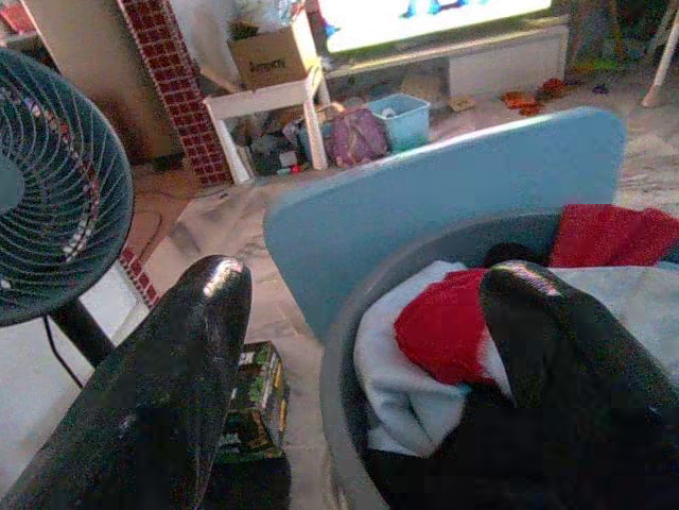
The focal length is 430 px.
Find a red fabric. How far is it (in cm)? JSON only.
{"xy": [439, 328], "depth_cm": 25.8}
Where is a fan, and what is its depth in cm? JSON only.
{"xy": [65, 167], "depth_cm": 45.1}
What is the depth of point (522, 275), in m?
0.091
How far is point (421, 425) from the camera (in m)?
0.255
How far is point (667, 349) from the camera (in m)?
0.228
